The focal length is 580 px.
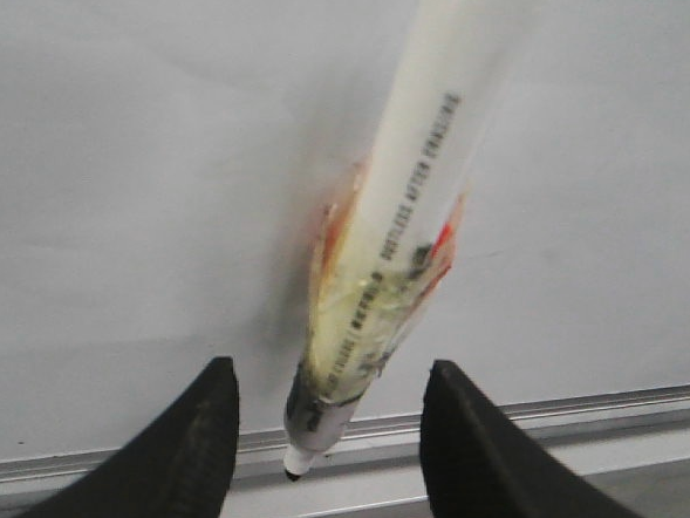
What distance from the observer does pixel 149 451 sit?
0.260 feet

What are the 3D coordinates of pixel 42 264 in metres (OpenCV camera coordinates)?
(-0.059, 0.001, 0.114)

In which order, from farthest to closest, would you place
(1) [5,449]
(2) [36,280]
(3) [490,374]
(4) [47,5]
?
(3) [490,374], (1) [5,449], (2) [36,280], (4) [47,5]

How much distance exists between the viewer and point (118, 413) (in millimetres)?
153

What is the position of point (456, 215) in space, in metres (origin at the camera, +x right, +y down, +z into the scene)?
(0.025, -0.010, 0.128)

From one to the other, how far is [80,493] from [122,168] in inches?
2.18

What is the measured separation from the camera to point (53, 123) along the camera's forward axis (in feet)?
0.308

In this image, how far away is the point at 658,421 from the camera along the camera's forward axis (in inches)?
8.80

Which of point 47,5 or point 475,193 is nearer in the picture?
point 47,5

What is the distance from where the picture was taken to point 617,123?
0.120 metres

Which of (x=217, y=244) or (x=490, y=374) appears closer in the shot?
(x=217, y=244)

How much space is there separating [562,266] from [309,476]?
0.429ft

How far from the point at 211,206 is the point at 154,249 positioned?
0.016 m

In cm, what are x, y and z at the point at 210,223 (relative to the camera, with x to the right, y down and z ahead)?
(-2.7, -0.7, 11.5)

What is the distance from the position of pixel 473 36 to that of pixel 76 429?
5.46 inches

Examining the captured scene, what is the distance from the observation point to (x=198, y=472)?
0.081 m

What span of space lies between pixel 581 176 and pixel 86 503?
112 millimetres

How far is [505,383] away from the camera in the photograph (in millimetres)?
188

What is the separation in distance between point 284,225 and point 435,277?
3.3 centimetres

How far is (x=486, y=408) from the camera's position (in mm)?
94

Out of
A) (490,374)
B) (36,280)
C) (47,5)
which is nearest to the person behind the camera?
(47,5)

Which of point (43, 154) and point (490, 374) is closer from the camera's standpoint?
point (43, 154)

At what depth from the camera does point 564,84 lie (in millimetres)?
110
